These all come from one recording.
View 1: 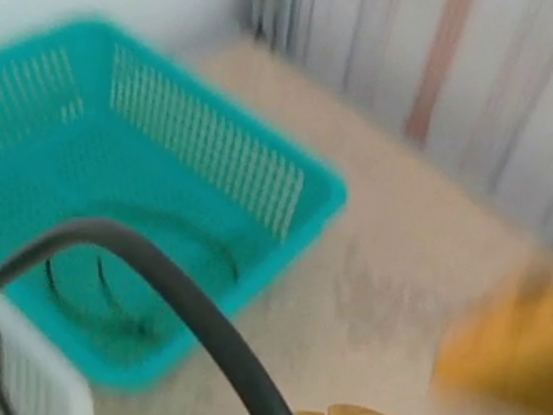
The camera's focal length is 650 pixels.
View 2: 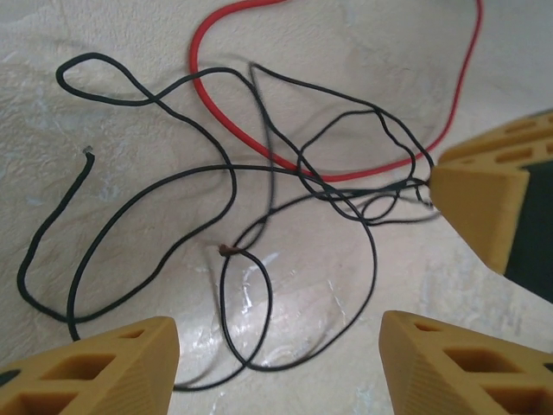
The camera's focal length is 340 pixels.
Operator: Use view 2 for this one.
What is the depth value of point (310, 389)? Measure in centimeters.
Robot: 16.1
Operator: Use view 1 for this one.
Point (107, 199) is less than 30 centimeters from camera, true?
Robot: no
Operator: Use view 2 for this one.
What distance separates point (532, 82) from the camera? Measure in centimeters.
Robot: 28.6
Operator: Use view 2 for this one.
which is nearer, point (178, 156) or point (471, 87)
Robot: point (178, 156)
